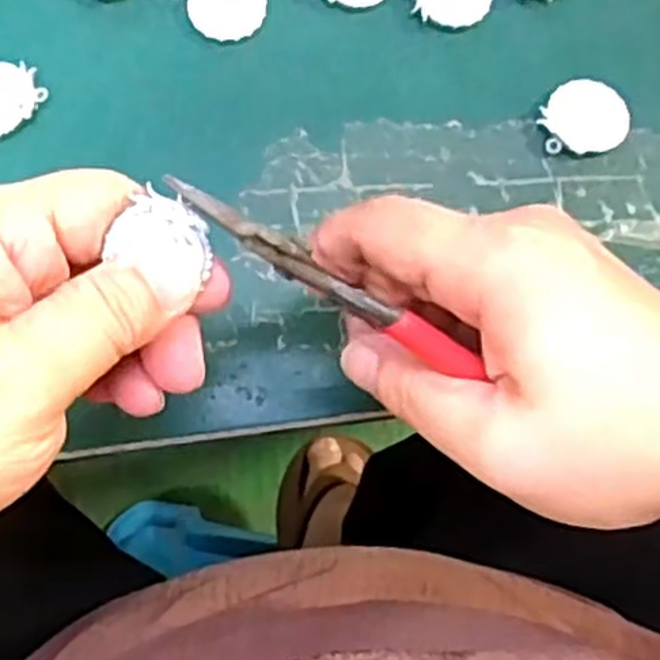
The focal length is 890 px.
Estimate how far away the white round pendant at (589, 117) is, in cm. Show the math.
Edge pixels: (536, 120), (631, 119)
Actual size ~ 3.3 cm
Apparent size = sqrt((631 - 536)**2 + (120 - 119)**2) = 95 px
Distance = focal length * actual size / apparent size = 890 * 3.3 / 95 = 30.9 cm
